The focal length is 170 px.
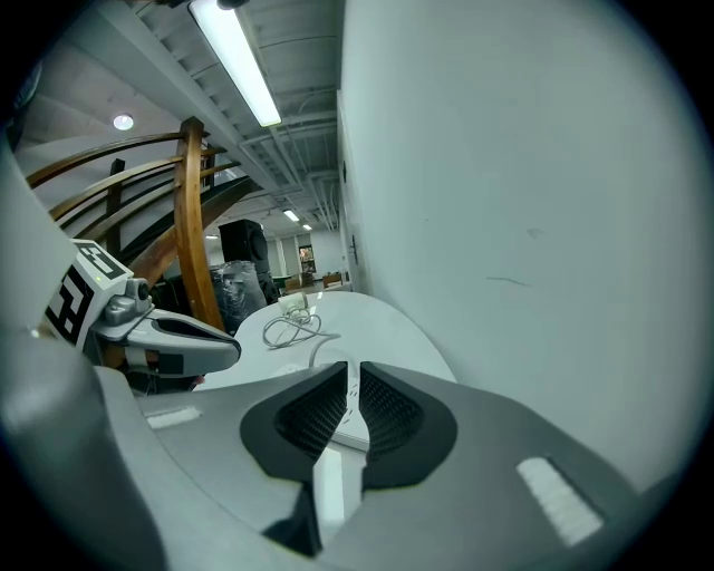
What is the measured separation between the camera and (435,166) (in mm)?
222

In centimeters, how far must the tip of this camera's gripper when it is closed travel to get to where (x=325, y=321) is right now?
45.1

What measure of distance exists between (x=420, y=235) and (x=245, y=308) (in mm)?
1736

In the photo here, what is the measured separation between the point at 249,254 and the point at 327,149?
5.682 ft

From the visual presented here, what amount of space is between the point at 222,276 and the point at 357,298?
133.6cm

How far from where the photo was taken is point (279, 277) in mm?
4323

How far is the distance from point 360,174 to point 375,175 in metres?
0.29

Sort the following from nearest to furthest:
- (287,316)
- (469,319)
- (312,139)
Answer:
1. (469,319)
2. (287,316)
3. (312,139)

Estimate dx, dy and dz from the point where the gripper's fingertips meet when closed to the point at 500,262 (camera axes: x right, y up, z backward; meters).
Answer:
(0.166, 0.073, -0.043)

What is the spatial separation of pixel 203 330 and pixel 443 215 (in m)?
0.35

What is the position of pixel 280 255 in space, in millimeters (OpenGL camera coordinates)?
(-1923, 666, -4220)

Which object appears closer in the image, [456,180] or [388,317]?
[456,180]

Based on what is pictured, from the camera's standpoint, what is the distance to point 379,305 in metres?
0.62

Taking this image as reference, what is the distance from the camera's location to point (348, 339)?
0.41 m

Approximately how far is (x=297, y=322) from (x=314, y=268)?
3912 mm

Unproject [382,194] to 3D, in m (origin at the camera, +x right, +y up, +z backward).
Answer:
(0.093, 0.285, -0.518)

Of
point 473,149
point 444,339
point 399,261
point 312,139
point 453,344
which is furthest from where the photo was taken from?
point 312,139

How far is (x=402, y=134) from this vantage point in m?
0.29

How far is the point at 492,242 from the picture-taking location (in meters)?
0.16

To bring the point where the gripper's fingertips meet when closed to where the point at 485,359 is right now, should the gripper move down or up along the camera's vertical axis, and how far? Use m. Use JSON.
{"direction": "down", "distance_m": 0.052}

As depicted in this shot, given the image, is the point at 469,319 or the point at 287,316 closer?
the point at 469,319

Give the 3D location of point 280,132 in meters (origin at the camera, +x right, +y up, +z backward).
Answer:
(-0.719, 1.465, -1.263)

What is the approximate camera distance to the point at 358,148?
27.58 inches

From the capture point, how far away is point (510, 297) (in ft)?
0.46

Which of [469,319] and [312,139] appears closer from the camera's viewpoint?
[469,319]

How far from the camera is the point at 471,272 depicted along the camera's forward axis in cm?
20.0

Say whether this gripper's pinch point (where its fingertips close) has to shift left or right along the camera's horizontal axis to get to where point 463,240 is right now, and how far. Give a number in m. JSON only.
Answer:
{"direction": "right", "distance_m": 0.157}
